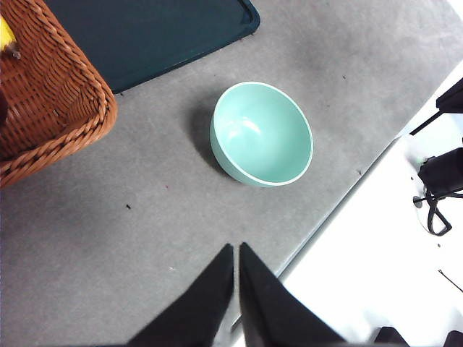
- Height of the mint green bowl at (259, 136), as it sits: 52 mm.
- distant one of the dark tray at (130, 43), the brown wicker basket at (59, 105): The dark tray.
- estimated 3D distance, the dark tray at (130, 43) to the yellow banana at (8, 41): 127 mm.
